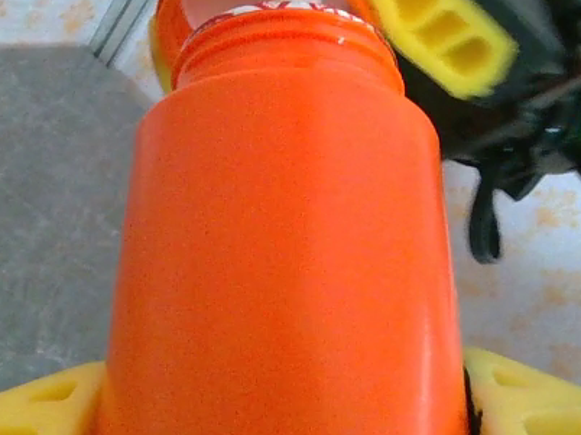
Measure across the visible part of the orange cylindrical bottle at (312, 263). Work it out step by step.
Physical span ~ 4.5 cm
Edge pixels: (122, 263), (450, 263)
Apparent span = 450 - 122 = 328 px
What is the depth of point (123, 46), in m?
0.760
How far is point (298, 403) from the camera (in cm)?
6.1
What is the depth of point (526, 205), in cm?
64.3
